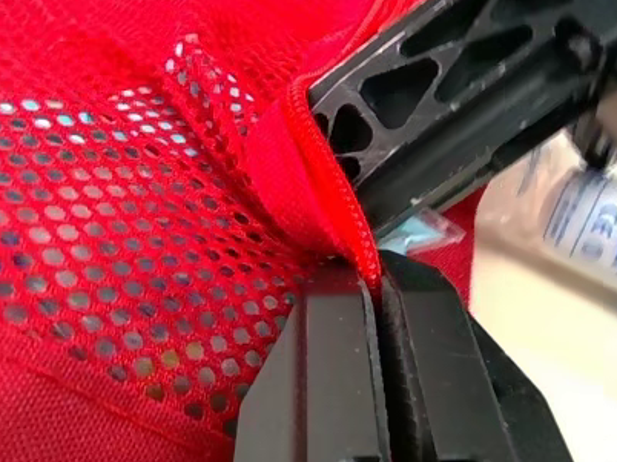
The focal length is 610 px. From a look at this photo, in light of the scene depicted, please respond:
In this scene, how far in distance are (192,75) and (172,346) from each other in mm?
72

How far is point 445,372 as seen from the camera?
0.206ft

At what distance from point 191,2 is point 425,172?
3.70 inches

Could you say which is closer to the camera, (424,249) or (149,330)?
(149,330)

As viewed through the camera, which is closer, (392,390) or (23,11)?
(392,390)

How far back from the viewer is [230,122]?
0.128 m

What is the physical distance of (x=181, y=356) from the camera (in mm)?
90

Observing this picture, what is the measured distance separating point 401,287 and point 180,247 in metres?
0.044

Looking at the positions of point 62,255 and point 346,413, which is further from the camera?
point 62,255

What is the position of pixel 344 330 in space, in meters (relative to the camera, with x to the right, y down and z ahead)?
(0.004, 0.011, 0.069)

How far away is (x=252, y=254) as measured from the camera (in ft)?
0.349

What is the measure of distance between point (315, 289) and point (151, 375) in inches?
1.09

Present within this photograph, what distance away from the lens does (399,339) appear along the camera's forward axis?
69 millimetres

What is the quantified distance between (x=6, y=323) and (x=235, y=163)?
5.4 cm

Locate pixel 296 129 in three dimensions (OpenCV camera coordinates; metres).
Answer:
(-0.002, -0.016, 0.093)

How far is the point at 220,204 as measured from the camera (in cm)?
11.4

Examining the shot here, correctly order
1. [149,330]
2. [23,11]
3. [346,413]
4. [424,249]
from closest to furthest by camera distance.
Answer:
[346,413], [149,330], [424,249], [23,11]

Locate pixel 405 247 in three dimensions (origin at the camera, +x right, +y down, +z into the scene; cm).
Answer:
(1.7, 0.3, 10.5)

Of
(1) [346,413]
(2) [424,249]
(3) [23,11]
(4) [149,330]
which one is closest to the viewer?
(1) [346,413]

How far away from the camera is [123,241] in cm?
9.9

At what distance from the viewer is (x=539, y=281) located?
0.526 ft

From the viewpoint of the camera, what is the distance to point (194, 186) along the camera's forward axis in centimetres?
11.6
